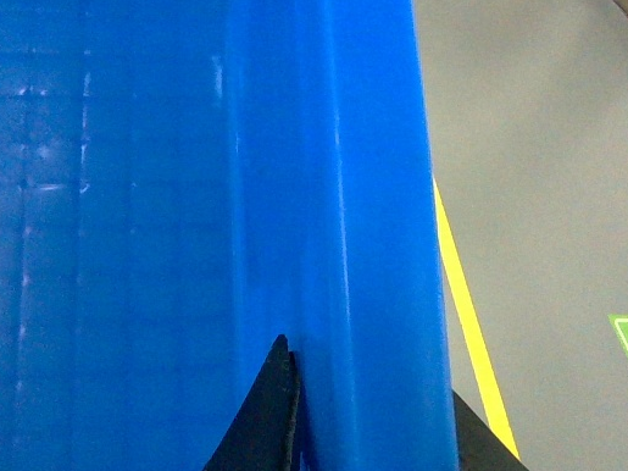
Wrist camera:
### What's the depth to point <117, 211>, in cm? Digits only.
21.3

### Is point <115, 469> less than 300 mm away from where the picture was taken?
Yep.

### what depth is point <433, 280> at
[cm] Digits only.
6.8

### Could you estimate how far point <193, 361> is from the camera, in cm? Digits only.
20.7

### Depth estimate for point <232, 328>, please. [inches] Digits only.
8.4

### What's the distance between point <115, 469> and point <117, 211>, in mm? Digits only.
106

